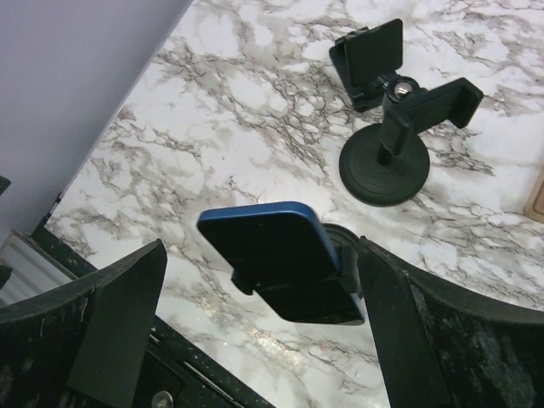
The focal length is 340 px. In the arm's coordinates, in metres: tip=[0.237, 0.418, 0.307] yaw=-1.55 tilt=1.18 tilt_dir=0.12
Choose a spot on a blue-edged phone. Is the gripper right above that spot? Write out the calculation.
Blue-edged phone: at (285, 255)
Going straight down, the gripper lands at: (286, 264)
Gap right in the picture ≈ 0.001 m
Gap up in the picture ≈ 0.005 m
Picture right, in the arm's axes = (cos(yaw), sin(yaw)) = (cos(-1.55), sin(-1.55)) = (0.021, -1.000)
Picture up, in the arm's axes = (-sin(yaw), cos(yaw)) = (1.000, 0.021)
Move = gap right * picture right + gap up * picture up = 0.001 * (0.021, -1.000) + 0.005 * (1.000, 0.021) = (0.005, -0.001) m
New position = tip + move = (0.237, 0.418) + (0.005, -0.001) = (0.242, 0.417) m
Length of the move = sqrt(0.005^2 + (-0.001)^2) = 0.005 m
Lined up (within 0.02 m)? 0.005 < 0.02, so yes
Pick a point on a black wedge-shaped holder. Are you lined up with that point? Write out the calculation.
Black wedge-shaped holder: at (371, 51)
Going straight down, the gripper lands at: (286, 264)
Gap right in the picture ≈ 0.078 m
Gap up in the picture ≈ 0.264 m
Picture right, in the arm's axes = (cos(yaw), sin(yaw)) = (cos(-1.55), sin(-1.55)) = (0.021, -1.000)
Picture up, in the arm's axes = (-sin(yaw), cos(yaw)) = (1.000, 0.021)
Move = gap right * picture right + gap up * picture up = 0.078 * (0.021, -1.000) + 0.264 * (1.000, 0.021) = (0.266, -0.072) m
New position = tip + move = (0.237, 0.418) + (0.266, -0.072) = (0.503, 0.346) m
Length of the move = sqrt(0.266^2 + (-0.072)^2) = 0.276 m
Lined up (within 0.02 m)? 0.276 >= 0.02, so no
